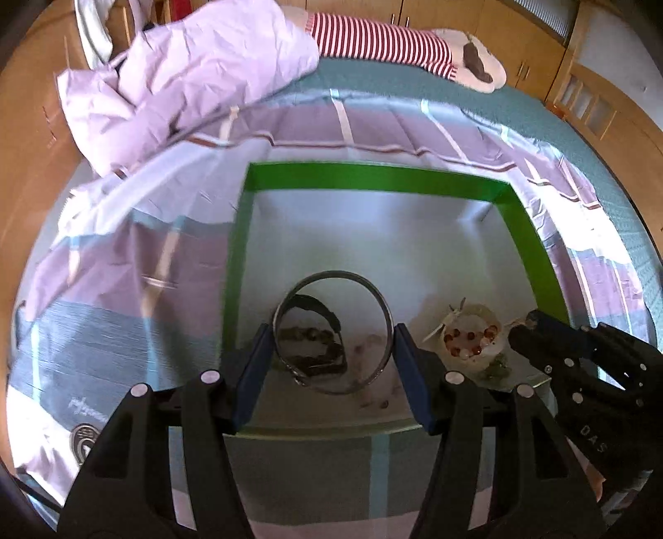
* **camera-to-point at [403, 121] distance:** 39.9 centimetres.
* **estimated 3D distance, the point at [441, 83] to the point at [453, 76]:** 10.1 centimetres.
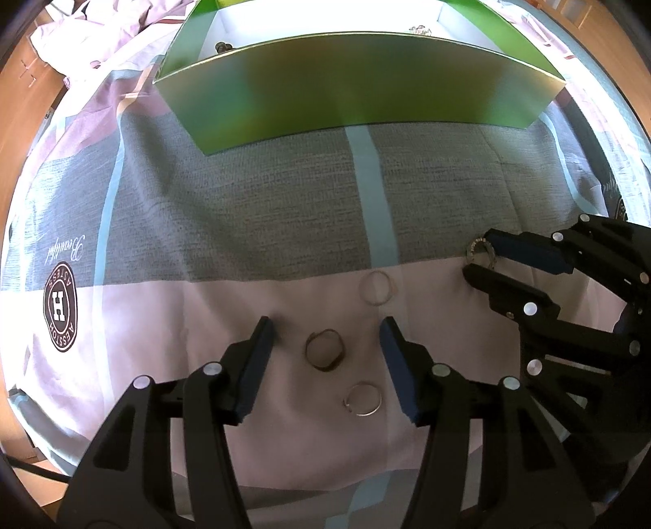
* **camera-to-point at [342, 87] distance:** 11.0 centimetres.
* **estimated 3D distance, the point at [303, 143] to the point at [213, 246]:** 8.3 centimetres.
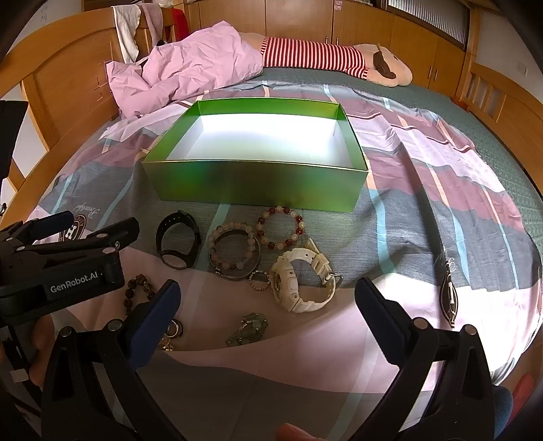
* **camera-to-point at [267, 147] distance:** 34.8 centimetres.
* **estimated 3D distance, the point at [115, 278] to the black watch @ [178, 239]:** 16.2 centimetres.
